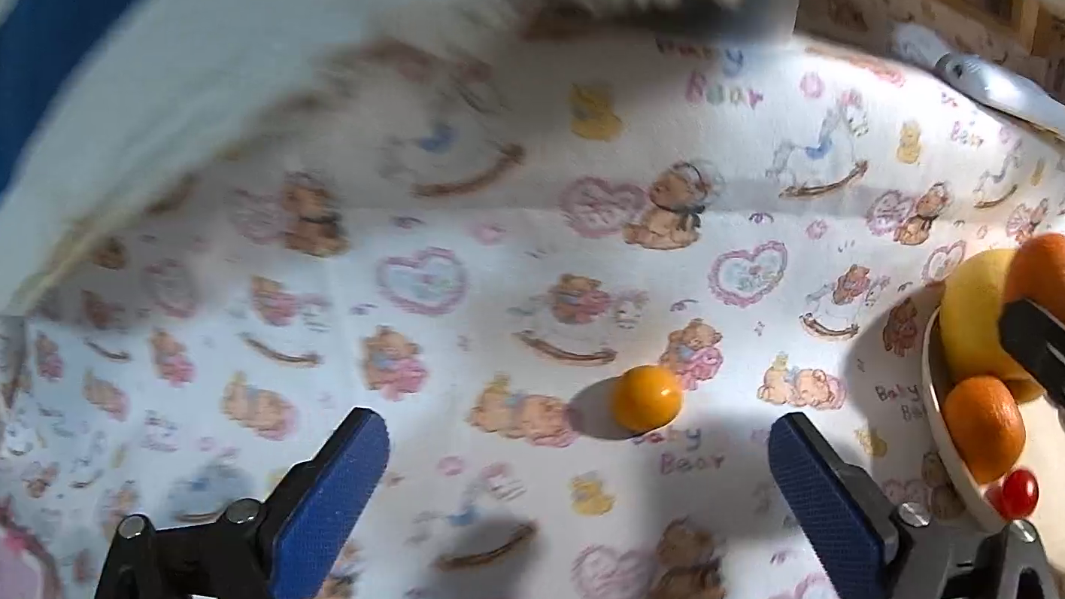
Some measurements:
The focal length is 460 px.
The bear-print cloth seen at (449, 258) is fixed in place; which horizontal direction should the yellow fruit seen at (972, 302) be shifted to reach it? left
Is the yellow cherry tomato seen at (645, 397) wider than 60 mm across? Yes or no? no
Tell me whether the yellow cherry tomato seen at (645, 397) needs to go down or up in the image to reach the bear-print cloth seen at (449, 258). up
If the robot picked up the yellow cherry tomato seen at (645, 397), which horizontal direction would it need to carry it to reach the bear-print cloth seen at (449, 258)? left
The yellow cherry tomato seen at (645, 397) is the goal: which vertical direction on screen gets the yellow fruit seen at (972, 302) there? down
